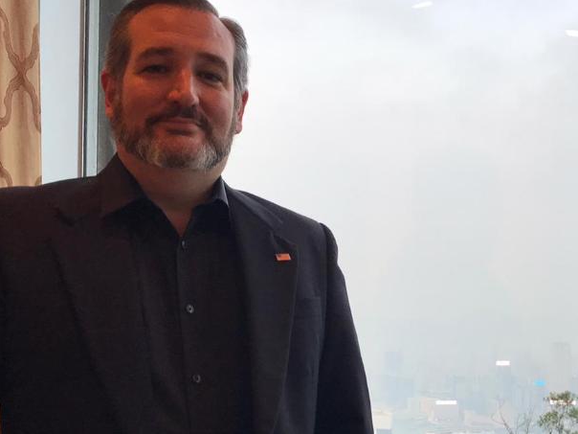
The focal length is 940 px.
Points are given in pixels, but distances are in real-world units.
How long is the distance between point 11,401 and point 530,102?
1.12m

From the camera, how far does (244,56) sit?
160 cm

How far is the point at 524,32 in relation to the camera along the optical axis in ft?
6.17

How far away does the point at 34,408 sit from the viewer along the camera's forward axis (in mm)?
1373

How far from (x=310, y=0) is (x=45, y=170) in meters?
0.71

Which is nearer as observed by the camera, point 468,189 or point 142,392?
point 142,392

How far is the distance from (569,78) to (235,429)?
95 centimetres

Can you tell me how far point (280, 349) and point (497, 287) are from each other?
620 mm

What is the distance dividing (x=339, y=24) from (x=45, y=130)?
706 mm

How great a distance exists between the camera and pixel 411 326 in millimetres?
1982

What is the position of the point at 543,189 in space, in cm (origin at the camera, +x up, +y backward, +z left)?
(6, -184, -50)

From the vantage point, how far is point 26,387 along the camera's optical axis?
138cm

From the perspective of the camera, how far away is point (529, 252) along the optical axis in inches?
72.7

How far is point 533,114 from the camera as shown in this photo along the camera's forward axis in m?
1.86

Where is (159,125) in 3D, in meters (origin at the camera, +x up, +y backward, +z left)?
(0.14, -1.46, 0.20)

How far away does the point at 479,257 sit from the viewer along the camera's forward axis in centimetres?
190

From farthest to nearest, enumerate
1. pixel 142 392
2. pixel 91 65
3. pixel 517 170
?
pixel 91 65
pixel 517 170
pixel 142 392

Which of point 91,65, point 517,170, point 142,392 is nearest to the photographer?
point 142,392

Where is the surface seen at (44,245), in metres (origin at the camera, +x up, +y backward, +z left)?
(-0.04, -1.43, 0.36)

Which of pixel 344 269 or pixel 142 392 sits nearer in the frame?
pixel 142 392

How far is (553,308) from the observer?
5.94 ft

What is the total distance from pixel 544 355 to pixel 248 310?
685 mm

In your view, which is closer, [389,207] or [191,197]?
[191,197]
